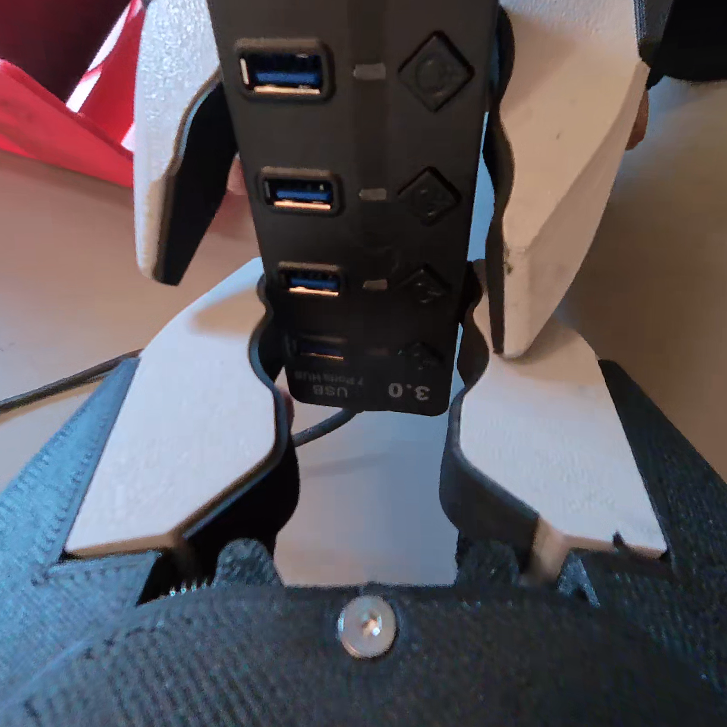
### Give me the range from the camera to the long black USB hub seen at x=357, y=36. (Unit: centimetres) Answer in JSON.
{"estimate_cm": 6.8}

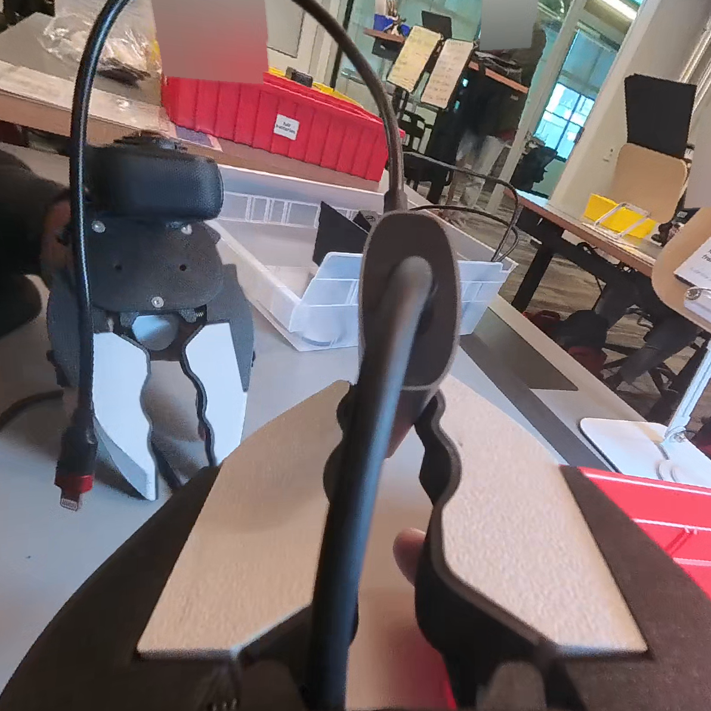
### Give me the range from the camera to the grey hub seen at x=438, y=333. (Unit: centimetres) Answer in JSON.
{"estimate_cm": 7.5}

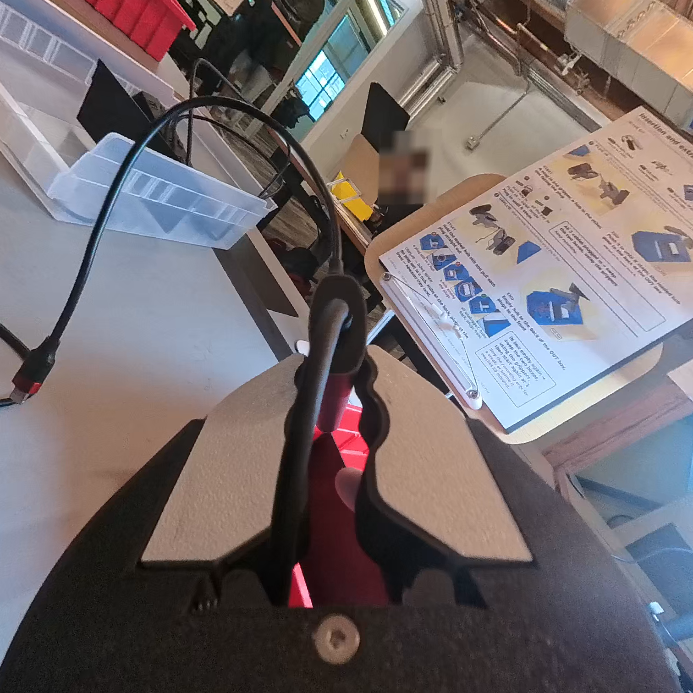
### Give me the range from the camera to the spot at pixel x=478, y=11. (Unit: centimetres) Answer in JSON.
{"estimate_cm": 433.0}

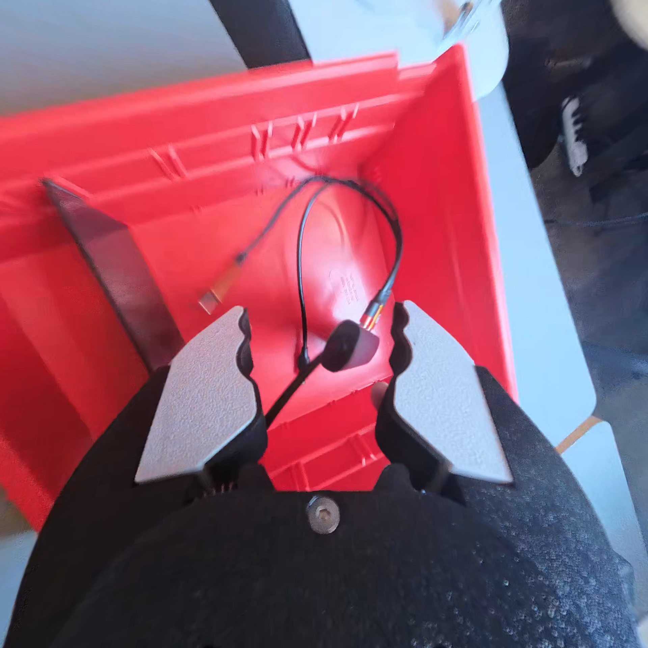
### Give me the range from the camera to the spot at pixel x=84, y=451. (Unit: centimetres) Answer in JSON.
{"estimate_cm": 19.4}

